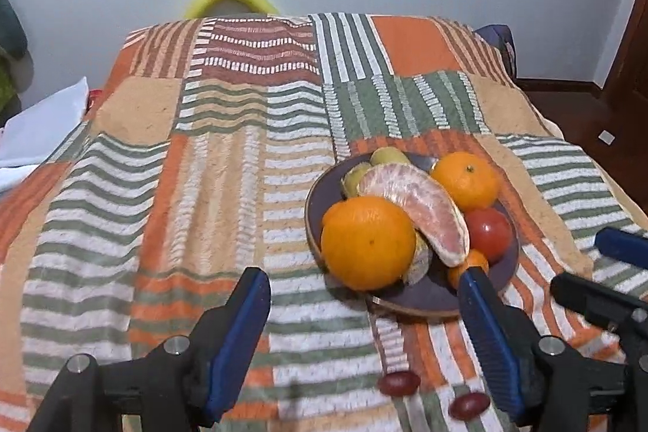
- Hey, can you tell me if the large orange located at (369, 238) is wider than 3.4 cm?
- Yes.
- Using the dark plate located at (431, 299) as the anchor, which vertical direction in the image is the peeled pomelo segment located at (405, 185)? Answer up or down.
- Up.
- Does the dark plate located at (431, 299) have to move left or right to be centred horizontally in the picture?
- Left.
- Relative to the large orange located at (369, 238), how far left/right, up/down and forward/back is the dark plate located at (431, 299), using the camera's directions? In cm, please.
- Right 4.6 cm, down 5.3 cm, forward 3.5 cm.
